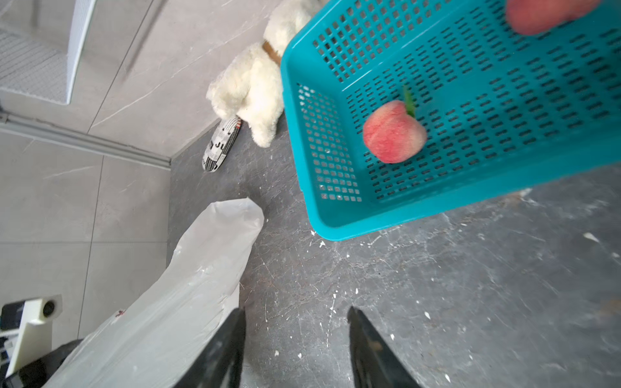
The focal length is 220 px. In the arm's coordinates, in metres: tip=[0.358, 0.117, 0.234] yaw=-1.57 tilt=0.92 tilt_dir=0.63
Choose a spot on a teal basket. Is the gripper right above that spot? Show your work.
Teal basket: at (518, 100)
Where the gripper would land: (412, 275)
Gap right in the picture ≈ 0.119 m
Gap up in the picture ≈ 0.169 m
Picture right, in the arm's axes = (cos(yaw), sin(yaw)) = (cos(-1.57), sin(-1.57)) = (0.001, -1.000)
Picture up, in the arm's axes = (-sin(yaw), cos(yaw)) = (1.000, 0.001)
Move = gap right × picture right + gap up × picture up = 0.119 × (0.001, -1.000) + 0.169 × (1.000, 0.001) = (0.169, -0.119) m
Target = tip + move = (0.358, 0.117) + (0.169, -0.119) = (0.527, -0.002) m
Length of the move = √(0.169² + (-0.119)²) = 0.207 m
Lined up (within 0.02 m)? 0.207 ≥ 0.02, so no
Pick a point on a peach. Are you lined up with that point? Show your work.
Peach: at (393, 134)
Where the gripper would land: (412, 275)
Gap right in the picture ≈ 0.010 m (as if seen from straight overhead; perspective puts the point's pixel left of the landing spot)
Gap up in the picture ≈ 0.143 m
Picture right, in the arm's axes = (cos(yaw), sin(yaw)) = (cos(-1.57), sin(-1.57)) = (0.001, -1.000)
Picture up, in the arm's axes = (-sin(yaw), cos(yaw)) = (1.000, 0.001)
Move = gap right × picture right + gap up × picture up = 0.010 × (0.001, -1.000) + 0.143 × (1.000, 0.001) = (0.143, -0.010) m
Target = tip + move = (0.358, 0.117) + (0.143, -0.010) = (0.501, 0.107) m
Length of the move = √(0.143² + (-0.010)²) = 0.143 m
Lined up (within 0.02 m)? 0.143 ≥ 0.02, so no
